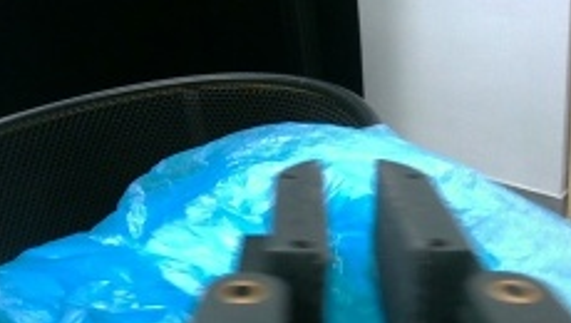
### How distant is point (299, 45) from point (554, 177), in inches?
33.7

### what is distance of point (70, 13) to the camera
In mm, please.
1404

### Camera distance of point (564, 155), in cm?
152.0

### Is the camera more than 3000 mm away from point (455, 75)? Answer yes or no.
no

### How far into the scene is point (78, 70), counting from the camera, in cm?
145.9

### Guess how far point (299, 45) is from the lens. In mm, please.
1644

